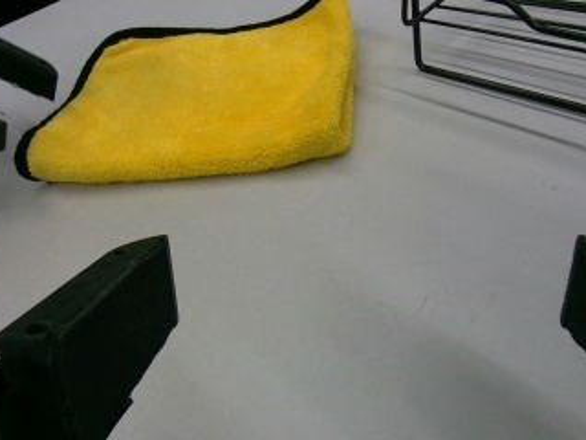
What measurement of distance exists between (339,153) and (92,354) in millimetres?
168

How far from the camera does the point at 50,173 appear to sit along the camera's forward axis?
246 millimetres

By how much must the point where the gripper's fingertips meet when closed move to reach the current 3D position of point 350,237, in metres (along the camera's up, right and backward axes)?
(-0.001, 0.007, -0.068)

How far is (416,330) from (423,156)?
0.312 feet

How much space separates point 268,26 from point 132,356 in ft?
0.948

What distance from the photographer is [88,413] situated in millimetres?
65

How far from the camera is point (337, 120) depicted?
0.207 metres

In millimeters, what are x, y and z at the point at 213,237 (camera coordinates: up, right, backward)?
(-9, -38, -201)

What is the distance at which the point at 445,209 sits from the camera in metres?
0.174

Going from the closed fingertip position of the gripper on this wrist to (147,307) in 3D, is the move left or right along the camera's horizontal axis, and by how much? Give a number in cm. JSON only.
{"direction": "left", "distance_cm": 4.8}

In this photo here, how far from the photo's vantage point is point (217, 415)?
14.4 cm

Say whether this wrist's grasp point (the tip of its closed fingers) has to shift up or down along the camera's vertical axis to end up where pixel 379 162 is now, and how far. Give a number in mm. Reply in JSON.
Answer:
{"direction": "up", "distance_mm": 37}

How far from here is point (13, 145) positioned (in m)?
0.313

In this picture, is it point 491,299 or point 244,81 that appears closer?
point 491,299

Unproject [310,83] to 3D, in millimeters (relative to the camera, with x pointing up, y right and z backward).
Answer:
(81, 11, -237)

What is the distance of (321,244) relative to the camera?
181 millimetres

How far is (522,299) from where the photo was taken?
0.458ft

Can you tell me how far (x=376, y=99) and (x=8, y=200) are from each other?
238 mm

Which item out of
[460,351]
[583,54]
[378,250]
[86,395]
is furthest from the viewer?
[583,54]

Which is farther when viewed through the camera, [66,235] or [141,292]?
[66,235]

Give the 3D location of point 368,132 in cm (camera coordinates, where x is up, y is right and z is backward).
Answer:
(4.9, 4.3, -22.2)

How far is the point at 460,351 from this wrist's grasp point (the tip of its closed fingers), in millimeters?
61

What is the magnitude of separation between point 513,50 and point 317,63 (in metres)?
0.125

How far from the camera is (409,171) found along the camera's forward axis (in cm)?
19.5

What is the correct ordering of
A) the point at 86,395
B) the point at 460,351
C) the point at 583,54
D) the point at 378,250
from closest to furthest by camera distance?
the point at 86,395, the point at 460,351, the point at 378,250, the point at 583,54

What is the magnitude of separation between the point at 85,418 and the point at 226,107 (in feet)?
0.678

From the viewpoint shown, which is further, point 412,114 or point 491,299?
point 412,114
